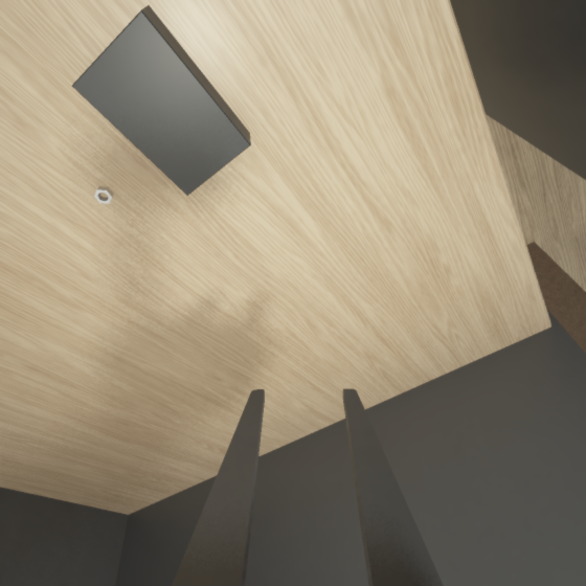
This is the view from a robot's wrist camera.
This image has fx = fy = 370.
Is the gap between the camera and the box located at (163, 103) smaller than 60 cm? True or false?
true
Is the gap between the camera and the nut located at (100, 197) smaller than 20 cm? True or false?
false
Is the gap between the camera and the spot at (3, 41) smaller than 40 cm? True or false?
true
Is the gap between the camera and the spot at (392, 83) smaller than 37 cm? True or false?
true
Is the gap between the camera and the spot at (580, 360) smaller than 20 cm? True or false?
false
